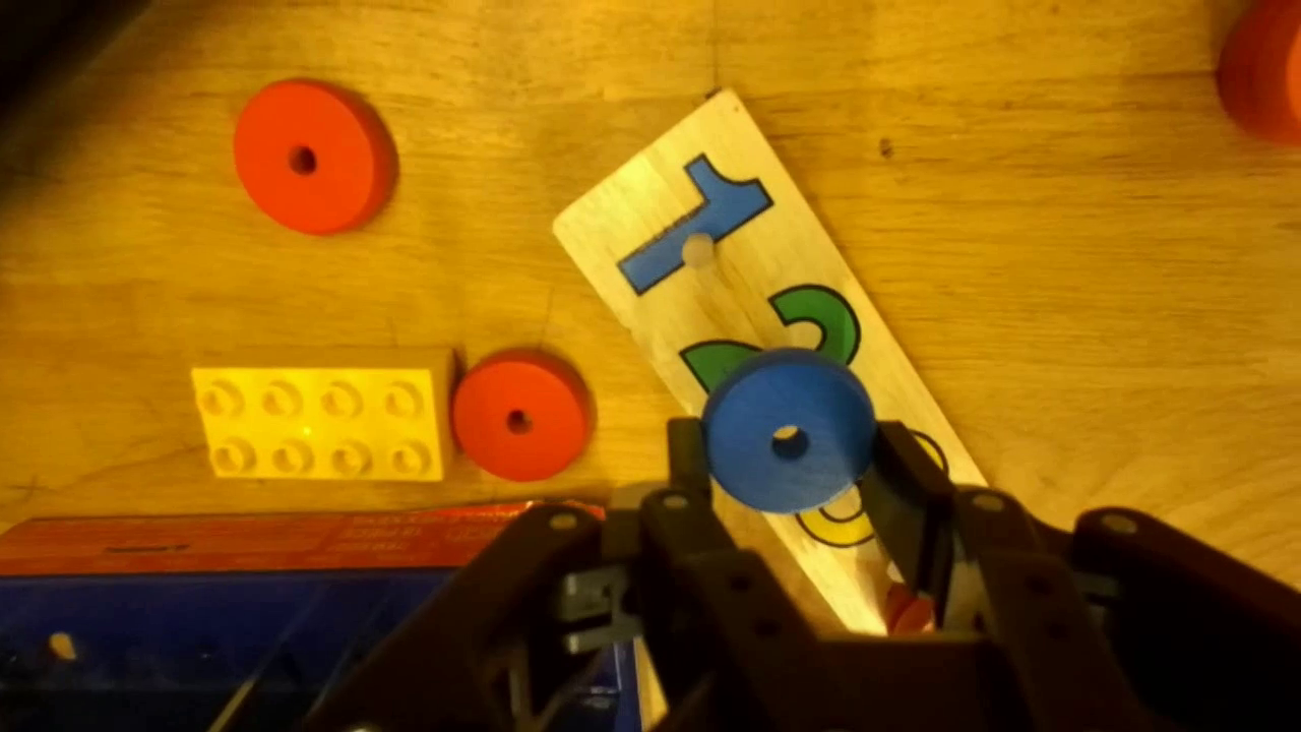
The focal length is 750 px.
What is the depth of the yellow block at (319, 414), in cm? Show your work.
Actual size ≈ 6.3 cm
Edges: (199, 414), (448, 414)
Apparent size = 448 - 199 = 249 px
Depth = focal length × actual size / apparent size = 750 × 6.3 / 249 = 19.0 cm
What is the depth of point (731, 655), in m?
0.08
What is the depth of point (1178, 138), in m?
0.17
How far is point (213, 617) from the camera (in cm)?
19.8
